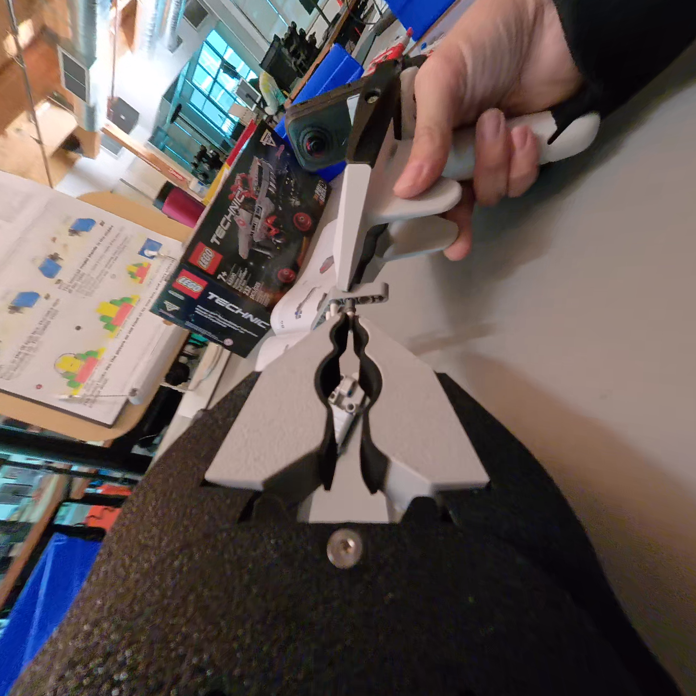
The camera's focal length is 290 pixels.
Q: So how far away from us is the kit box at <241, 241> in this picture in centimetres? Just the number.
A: 39.0
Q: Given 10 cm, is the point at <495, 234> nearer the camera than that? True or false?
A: false
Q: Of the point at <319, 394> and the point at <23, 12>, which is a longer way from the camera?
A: point at <23, 12>
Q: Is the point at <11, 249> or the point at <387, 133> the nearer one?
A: point at <387, 133>
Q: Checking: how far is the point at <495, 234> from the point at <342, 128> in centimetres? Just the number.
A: 14.0
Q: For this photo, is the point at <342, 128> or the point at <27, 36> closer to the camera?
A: point at <342, 128>
